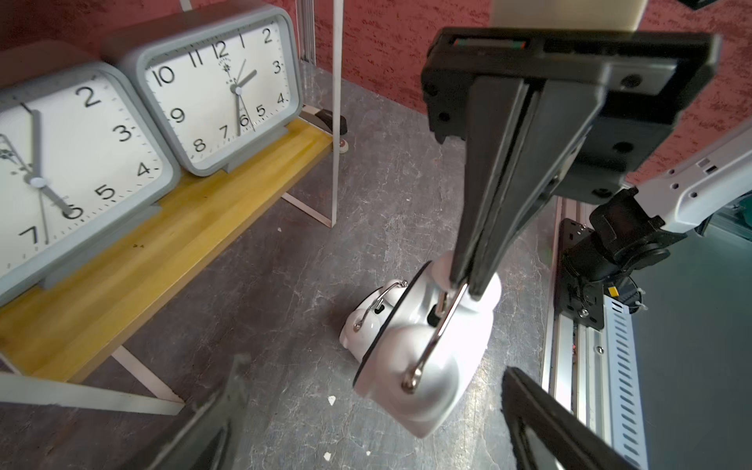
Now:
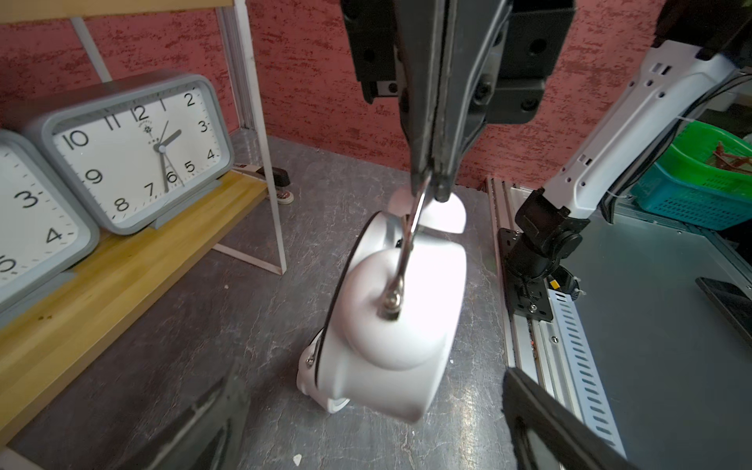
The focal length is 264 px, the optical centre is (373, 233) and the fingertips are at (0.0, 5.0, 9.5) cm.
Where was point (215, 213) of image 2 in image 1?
[281, 164]
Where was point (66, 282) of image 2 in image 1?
[153, 214]
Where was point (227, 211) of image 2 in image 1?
[292, 164]
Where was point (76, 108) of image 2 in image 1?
[167, 43]
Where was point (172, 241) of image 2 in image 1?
[242, 189]
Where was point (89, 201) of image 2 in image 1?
[173, 139]
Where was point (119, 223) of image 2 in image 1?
[196, 163]
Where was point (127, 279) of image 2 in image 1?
[203, 220]
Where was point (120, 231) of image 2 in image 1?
[198, 172]
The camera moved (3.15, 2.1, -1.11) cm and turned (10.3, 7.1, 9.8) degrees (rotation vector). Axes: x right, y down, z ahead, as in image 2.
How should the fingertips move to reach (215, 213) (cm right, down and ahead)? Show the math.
Match in image 1: (281, 164)
Lens distortion: small
Without the rotation = (281, 164) rotated by (-10.3, -7.1, -9.8) degrees = (239, 230)
Shift in x = 239 - 215 = 24 px
Pixels from centre = 239 - 373 = -134 px
Depth = (focal length · move right - pixels from centre · move ahead) / shift = (264 · 3.15 - (-134) · (-1.11)) / 24 = (831.6 - 148.74) / 24 = 682.86 / 24 = 28.5 cm
Right of the camera ≈ -17.1 cm
Down from the camera ≈ -2.0 cm
From the fingertips = (right, down, depth) - fingertips = (-17.1, -2.0, 28.5) - (0.0, 5.0, 9.5) = (-17.1, -7.0, 19.0) cm
Between the fingers? no
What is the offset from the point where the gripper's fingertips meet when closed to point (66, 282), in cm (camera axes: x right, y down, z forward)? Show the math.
Match in image 1: (153, 214)
Lens distortion: small, but non-square pixels can throw off triangulation
Estimated depth ≈ 20.5 cm
Right of the camera ≈ -23.9 cm
Down from the camera ≈ 3.6 cm
From the fingertips = (right, down, depth) - fingertips = (-23.9, 3.6, 20.5) - (0.0, 5.0, 9.5) = (-23.9, -1.4, 11.0) cm
Between the fingers? no
